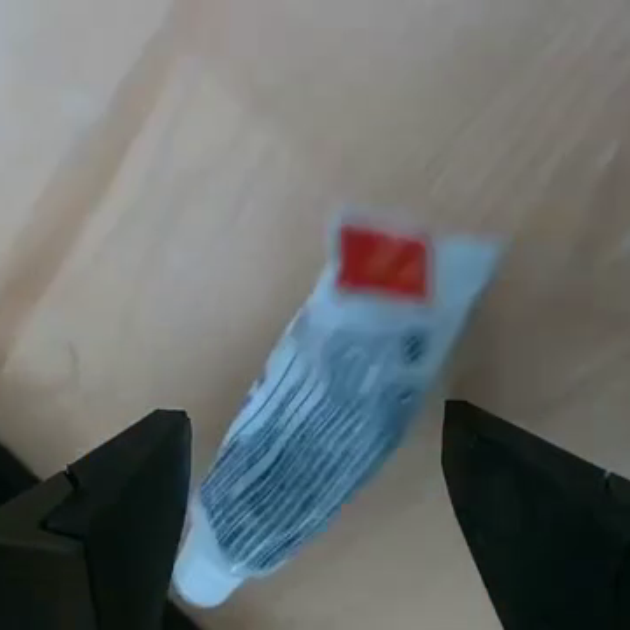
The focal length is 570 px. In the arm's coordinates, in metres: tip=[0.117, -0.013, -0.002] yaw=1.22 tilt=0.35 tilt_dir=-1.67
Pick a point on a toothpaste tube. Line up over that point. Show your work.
Toothpaste tube: at (364, 347)
Going straight down, the gripper lands at: (316, 414)
Gap right in the picture ~ 0.008 m
Gap up in the picture ~ 0.014 m
Picture right, in the arm's axes = (cos(yaw), sin(yaw)) = (cos(1.22), sin(1.22)) = (0.344, 0.939)
Picture up, in the arm's axes = (-sin(yaw), cos(yaw)) = (-0.939, 0.344)
Move = gap right * picture right + gap up * picture up = 0.008 * (0.344, 0.939) + 0.014 * (-0.939, 0.344) = (-0.010, 0.012) m
Goal = tip + move = (0.117, -0.013) + (-0.010, 0.012) = (0.107, -0.001) m
Distance to move = sqrt((-0.010)**2 + 0.012**2) = 0.016 m
Already lined up (within 0.02 m)? 0.016 < 0.02, so yes
